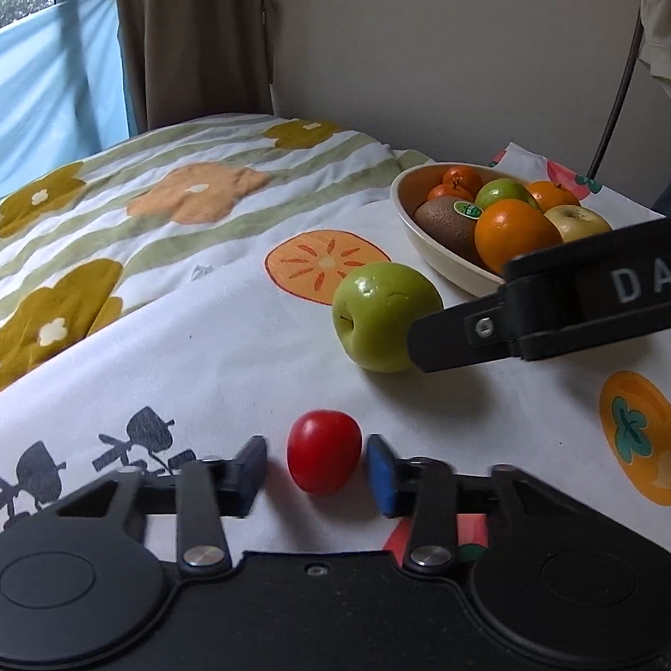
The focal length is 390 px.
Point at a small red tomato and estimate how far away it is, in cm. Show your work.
Position in the image: (325, 438)
Endpoints: (324, 410), (324, 494)
Size in pixels = 494 − 410 = 84 px
Real size ≈ 3.4 cm
Distance = focal length × real size ÷ size in pixels = 390 × 3.4 ÷ 84 = 15.8 cm
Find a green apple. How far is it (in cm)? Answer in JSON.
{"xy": [377, 304], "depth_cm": 16.7}
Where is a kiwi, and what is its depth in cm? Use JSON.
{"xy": [437, 218], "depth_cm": 23.7}
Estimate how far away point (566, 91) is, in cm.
55.6
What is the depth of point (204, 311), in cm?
22.5
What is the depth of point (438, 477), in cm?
9.3
